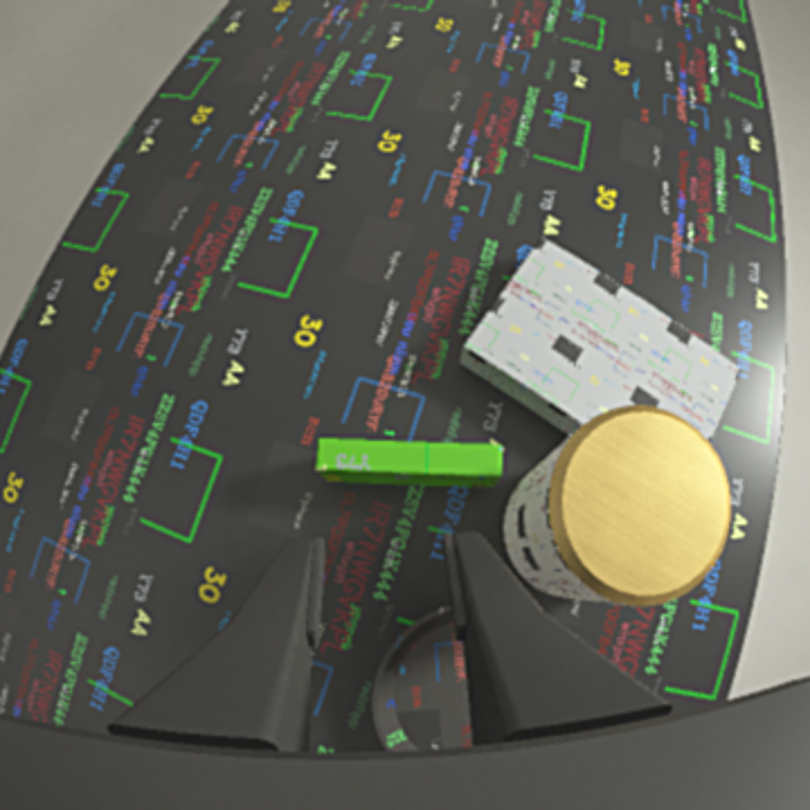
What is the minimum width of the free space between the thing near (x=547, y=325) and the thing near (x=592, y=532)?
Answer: Roughly 6 mm.
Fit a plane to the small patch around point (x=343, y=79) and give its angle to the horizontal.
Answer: Roughly 0°.
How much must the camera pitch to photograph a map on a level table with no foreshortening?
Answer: Roughly 17°.
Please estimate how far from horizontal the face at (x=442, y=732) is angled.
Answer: Roughly 0°.
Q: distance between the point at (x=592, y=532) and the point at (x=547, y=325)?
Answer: Roughly 144 mm.
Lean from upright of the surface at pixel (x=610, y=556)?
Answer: Roughly 90°.
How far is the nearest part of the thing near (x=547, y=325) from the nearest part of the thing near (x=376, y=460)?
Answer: Roughly 36 mm.
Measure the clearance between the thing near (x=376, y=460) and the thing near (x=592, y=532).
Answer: Roughly 11 mm.
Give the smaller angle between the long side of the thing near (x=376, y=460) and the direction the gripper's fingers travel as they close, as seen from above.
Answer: Roughly 5°.
